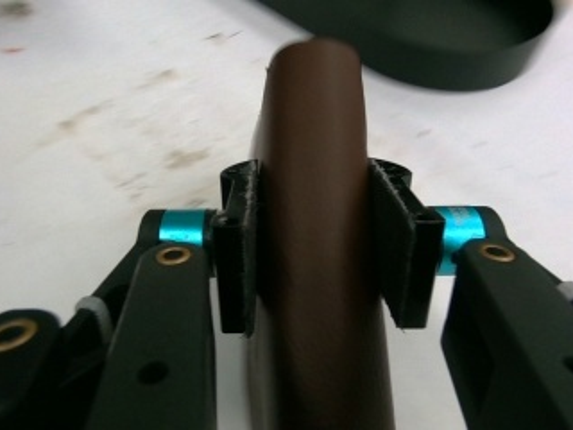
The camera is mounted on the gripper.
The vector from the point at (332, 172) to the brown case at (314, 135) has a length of 1.1 cm.
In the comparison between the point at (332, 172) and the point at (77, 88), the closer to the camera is the point at (332, 172).
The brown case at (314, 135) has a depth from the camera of 10.2 cm.
